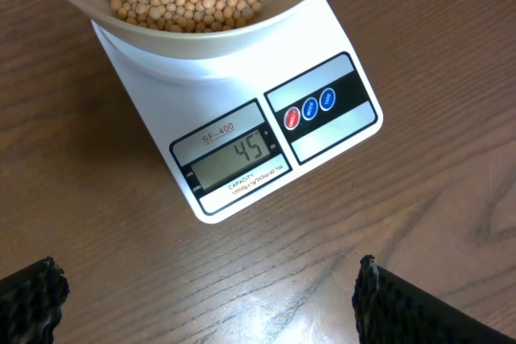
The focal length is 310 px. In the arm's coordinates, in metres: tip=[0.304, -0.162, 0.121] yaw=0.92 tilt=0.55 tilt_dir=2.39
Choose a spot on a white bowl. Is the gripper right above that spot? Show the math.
White bowl: at (179, 46)
Going straight down, the gripper lands at: (199, 237)
Error right in the picture: about -0.012 m
Error up in the picture: about 0.094 m
Picture right, in the arm's axes = (cos(yaw), sin(yaw)) = (cos(0.92), sin(0.92)) = (0.606, 0.796)
Picture up, in the arm's axes = (-sin(yaw), cos(yaw)) = (-0.796, 0.606)
Move = error right * picture right + error up * picture up = -0.012 * (0.606, 0.796) + 0.094 * (-0.796, 0.606) = (-0.082, 0.047) m
New position = tip + move = (0.304, -0.162) + (-0.082, 0.047) = (0.222, -0.115) m
Distance to move = sqrt((-0.082)^2 + 0.047^2) = 0.095 m
Lined up (within 0.02 m)? 0.095 >= 0.02, so no
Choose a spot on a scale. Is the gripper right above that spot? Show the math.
Scale: at (253, 113)
Going straight down, the gripper lands at: (199, 237)
Error right in the picture: about 0.036 m
Error up in the picture: about 0.085 m
Picture right, in the arm's axes = (cos(yaw), sin(yaw)) = (cos(0.92), sin(0.92)) = (0.606, 0.796)
Picture up, in the arm's axes = (-sin(yaw), cos(yaw)) = (-0.796, 0.606)
Move = error right * picture right + error up * picture up = 0.036 * (0.606, 0.796) + 0.085 * (-0.796, 0.606) = (-0.046, 0.080) m
New position = tip + move = (0.304, -0.162) + (-0.046, 0.080) = (0.258, -0.082) m
Distance to move = sqrt((-0.046)^2 + 0.080^2) = 0.092 m
Lined up (within 0.02 m)? 0.092 >= 0.02, so no
